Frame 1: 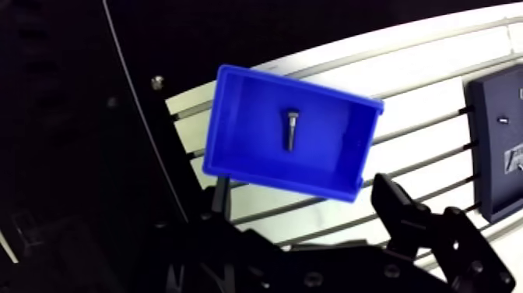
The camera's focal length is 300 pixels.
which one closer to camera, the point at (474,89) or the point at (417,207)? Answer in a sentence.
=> Of the point at (474,89) and the point at (417,207), nearest the camera position is the point at (417,207).
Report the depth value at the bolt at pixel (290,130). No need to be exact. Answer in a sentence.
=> The bolt at pixel (290,130) appears at a camera distance of 329 mm.
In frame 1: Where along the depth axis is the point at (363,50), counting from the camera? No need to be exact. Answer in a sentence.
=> Relative to the camera, the point at (363,50) sits at a depth of 307 mm.
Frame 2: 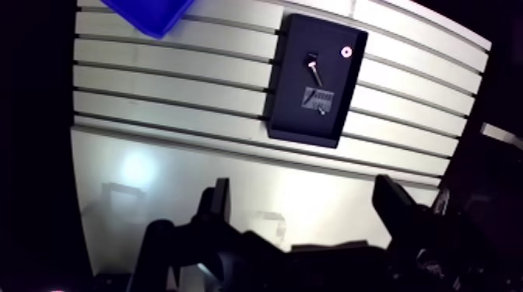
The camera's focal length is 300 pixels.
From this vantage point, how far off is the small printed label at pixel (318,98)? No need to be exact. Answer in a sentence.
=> Judging by eye, the small printed label at pixel (318,98) is 493 mm from the camera.
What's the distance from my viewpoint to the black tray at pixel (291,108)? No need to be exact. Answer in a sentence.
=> Looking through the camera, the black tray at pixel (291,108) is about 502 mm away.
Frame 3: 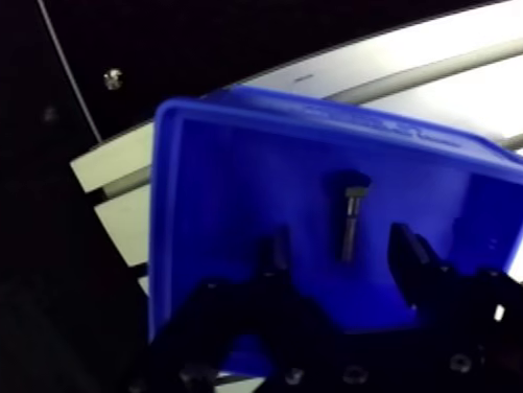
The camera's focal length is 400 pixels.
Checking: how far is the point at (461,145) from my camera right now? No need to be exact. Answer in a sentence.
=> The point at (461,145) lies at roughly 146 mm from the camera.
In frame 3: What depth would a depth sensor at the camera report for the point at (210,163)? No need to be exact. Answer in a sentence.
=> Relative to the camera, the point at (210,163) sits at a depth of 166 mm.
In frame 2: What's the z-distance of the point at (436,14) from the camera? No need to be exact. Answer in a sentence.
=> The distance between the lens and the point at (436,14) is 424 mm.
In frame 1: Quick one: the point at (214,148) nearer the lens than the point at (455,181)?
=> Yes.
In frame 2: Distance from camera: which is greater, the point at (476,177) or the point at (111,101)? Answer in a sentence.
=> As for the point at (476,177) and the point at (111,101), the farther away is the point at (476,177).
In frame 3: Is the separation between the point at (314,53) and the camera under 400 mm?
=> Yes.
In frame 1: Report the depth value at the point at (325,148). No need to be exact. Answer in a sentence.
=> The camera is separated from the point at (325,148) by 340 mm.
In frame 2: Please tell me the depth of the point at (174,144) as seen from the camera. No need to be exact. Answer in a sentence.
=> The distance from the camera to the point at (174,144) is 531 mm.
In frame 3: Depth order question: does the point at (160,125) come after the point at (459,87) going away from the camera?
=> No.
